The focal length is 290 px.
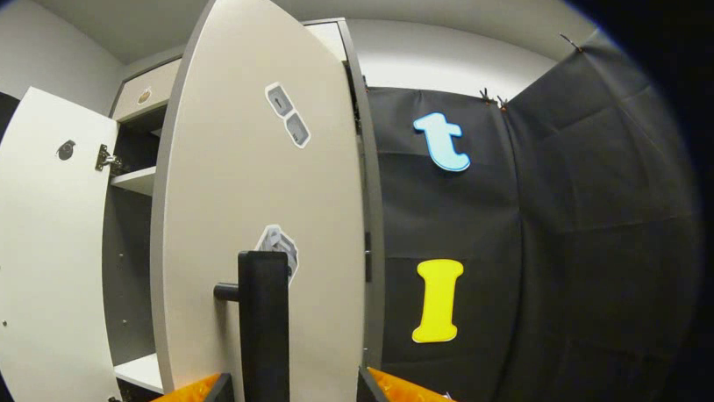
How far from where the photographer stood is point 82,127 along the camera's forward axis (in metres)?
0.321

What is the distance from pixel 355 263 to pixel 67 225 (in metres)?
0.480

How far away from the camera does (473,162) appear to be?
1027mm

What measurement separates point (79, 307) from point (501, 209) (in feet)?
4.163

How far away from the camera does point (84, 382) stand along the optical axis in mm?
207

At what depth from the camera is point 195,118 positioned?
0.430 ft

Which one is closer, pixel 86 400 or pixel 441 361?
pixel 86 400

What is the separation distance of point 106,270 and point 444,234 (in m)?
0.985

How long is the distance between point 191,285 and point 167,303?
0.054 ft

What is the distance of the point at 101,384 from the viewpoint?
241 mm

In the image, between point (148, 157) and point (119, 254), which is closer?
point (119, 254)

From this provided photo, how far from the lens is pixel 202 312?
0.112 m

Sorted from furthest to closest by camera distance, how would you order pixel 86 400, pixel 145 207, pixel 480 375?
pixel 480 375
pixel 145 207
pixel 86 400

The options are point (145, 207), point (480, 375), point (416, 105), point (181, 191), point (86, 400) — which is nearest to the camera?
point (181, 191)

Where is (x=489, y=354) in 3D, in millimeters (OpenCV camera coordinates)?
(555, 606, 841)

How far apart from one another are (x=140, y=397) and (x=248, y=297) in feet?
2.081

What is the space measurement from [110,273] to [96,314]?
0.335 feet

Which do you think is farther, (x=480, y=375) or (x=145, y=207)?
(x=480, y=375)

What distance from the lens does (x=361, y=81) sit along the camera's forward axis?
0.372 metres

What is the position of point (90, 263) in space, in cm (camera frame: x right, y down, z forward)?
(-47.0, 10.6, 31.9)

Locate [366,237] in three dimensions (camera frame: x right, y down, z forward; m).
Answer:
(0.011, 0.046, 0.315)

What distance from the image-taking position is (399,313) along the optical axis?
2.877ft

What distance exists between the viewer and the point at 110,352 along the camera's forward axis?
30.6 centimetres
